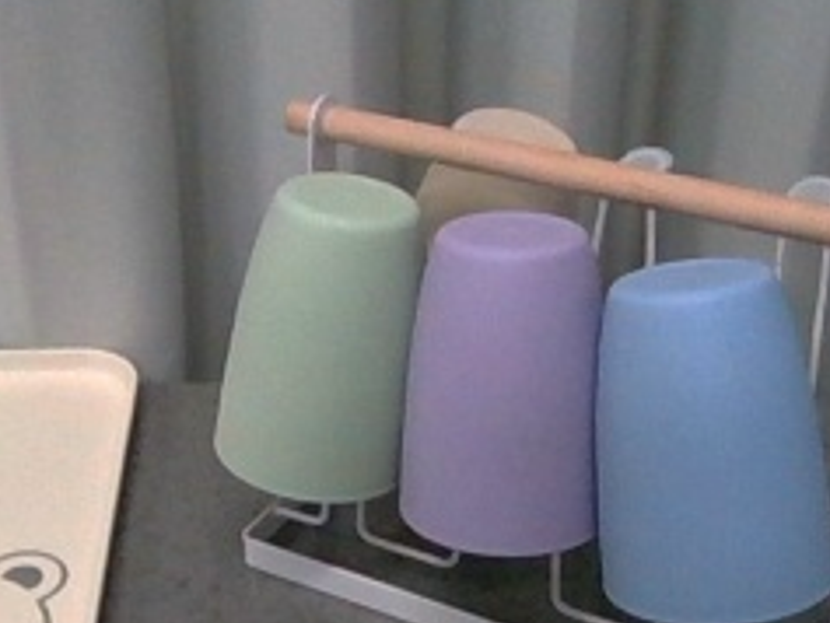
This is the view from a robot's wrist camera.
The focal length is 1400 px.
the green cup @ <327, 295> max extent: 4.7 in
